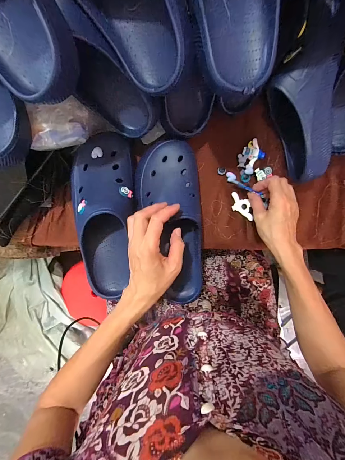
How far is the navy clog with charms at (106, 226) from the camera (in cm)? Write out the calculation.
Edge pixels: (102, 132), (106, 299)
Physical span ≈ 28.6 cm
Apparent span = sqrt((106 - 102)^2 + (299 - 132)^2) = 167 px
Focal length ≈ 230 px
Distance = focal length * physical span / apparent span = 230 * 28.6 / 167 = 39.4 cm
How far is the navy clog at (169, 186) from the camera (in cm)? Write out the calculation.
Edge pixels: (164, 140), (177, 303)
Physical span ≈ 28.2 cm
Apparent span = sqrt((177 - 164)^2 + (303 - 140)^2) = 164 px
Distance = focal length * physical span / apparent span = 230 * 28.2 / 164 = 39.5 cm
